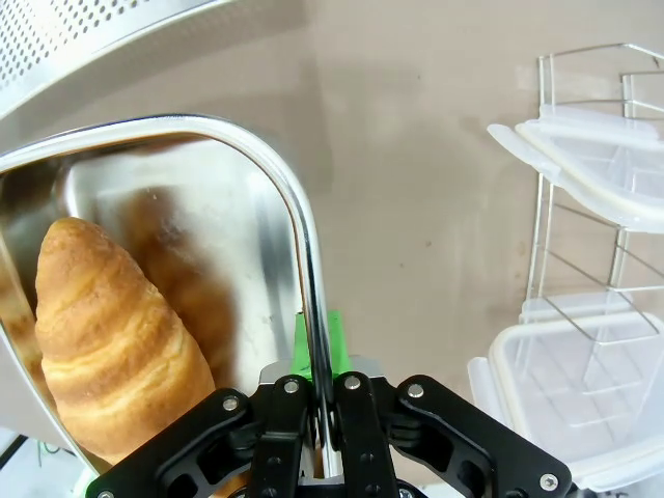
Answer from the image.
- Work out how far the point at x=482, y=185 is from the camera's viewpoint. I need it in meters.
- around 0.264 m
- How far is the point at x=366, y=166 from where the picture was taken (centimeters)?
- around 26.5 cm
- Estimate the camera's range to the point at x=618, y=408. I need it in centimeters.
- around 31.7 cm
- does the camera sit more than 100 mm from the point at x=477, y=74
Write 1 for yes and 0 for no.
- 1
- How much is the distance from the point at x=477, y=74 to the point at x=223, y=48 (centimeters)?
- around 18.9 cm
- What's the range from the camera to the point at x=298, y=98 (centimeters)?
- around 25.3 cm
